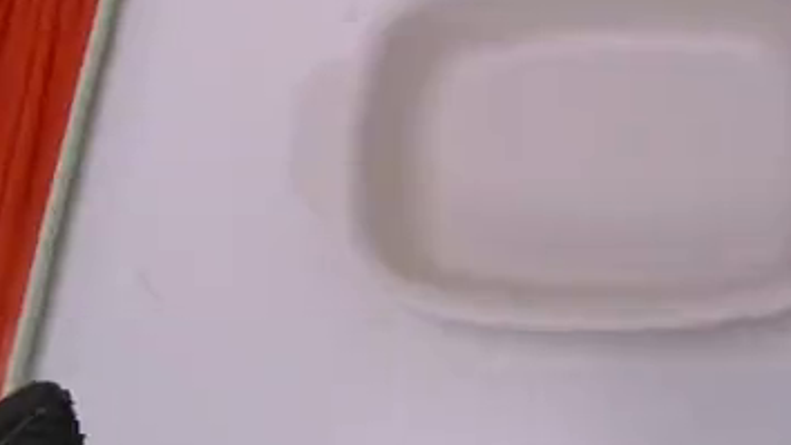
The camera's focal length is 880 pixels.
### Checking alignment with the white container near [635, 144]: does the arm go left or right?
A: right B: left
A

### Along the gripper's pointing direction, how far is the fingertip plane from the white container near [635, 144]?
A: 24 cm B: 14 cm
A

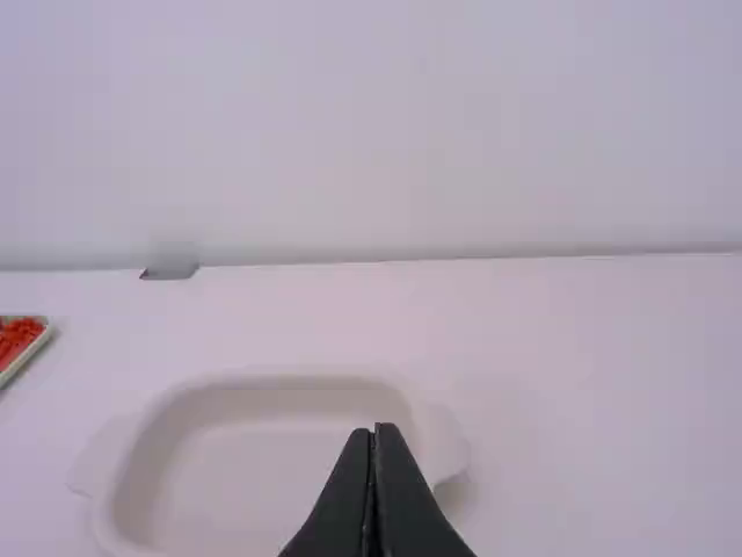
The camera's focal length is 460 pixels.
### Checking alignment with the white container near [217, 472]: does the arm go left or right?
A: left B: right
A

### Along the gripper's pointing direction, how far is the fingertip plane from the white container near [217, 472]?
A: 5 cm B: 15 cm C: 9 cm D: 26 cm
B

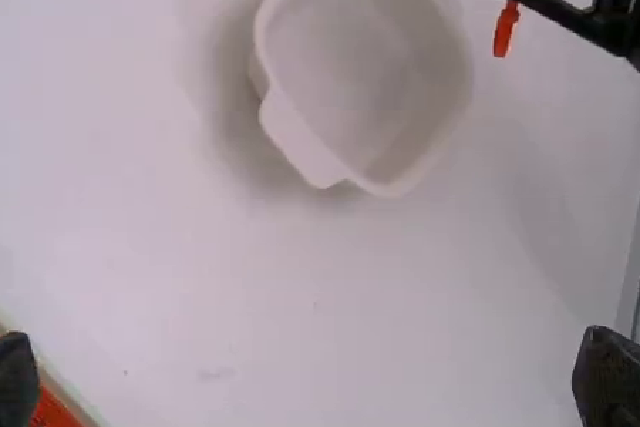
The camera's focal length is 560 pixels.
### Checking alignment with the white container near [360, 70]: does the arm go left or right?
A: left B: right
B

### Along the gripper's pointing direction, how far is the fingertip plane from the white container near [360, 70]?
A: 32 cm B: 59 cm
A

